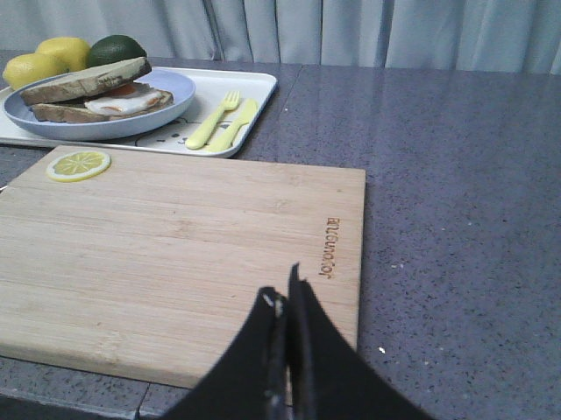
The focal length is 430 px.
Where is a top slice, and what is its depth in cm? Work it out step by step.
Pixel: (90, 82)
Edges: (24, 100), (150, 65)
Size in pixels = sqrt((150 - 24)^2 + (100 - 65)^2) = 131 px
True size: about 15.8 cm
Distance from the camera = focal length * true size / size in pixels = 430 * 15.8 / 131 = 51.9 cm
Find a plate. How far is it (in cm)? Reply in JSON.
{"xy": [168, 80], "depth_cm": 61.1}
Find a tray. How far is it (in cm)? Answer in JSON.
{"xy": [166, 139], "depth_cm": 51.0}
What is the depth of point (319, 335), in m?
0.085
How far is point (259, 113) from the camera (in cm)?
55.1
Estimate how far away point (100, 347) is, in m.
0.258
